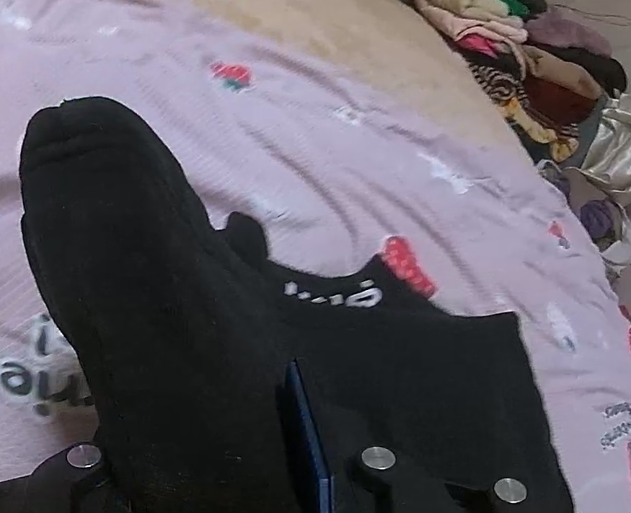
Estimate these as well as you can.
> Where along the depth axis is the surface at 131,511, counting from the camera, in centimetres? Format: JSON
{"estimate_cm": 6.3}
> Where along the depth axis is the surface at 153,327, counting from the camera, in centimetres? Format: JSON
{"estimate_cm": 8.6}
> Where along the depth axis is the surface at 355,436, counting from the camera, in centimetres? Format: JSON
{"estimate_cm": 8.5}
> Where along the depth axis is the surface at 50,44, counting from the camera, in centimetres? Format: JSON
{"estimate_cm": 31.8}
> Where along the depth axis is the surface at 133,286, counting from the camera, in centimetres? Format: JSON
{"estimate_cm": 8.8}
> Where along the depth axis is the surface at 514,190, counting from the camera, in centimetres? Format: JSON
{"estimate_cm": 68.4}
